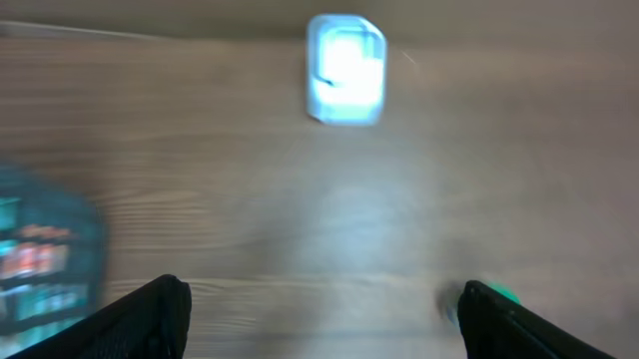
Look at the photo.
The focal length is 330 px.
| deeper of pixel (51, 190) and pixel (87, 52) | pixel (87, 52) |
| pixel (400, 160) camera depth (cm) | 49.0 |
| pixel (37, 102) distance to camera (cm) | 48.7 |
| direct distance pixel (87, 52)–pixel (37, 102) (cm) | 10.6 |
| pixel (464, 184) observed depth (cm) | 48.5 |
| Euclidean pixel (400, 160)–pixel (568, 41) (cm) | 37.5 |
